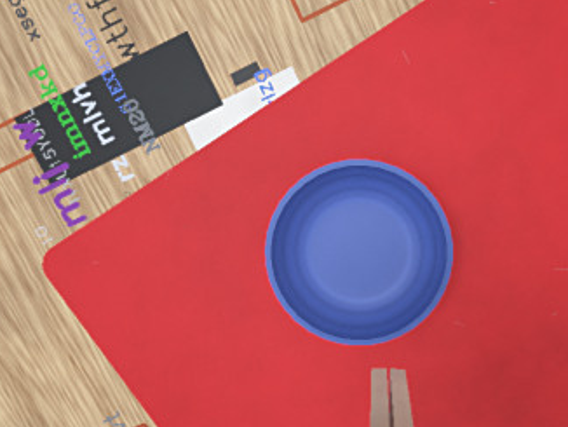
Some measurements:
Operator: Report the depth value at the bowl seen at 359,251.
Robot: It's roughly 31.6 centimetres from the lens.
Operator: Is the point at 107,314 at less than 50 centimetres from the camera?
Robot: Yes
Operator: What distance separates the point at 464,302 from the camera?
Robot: 31.4 centimetres, roughly.
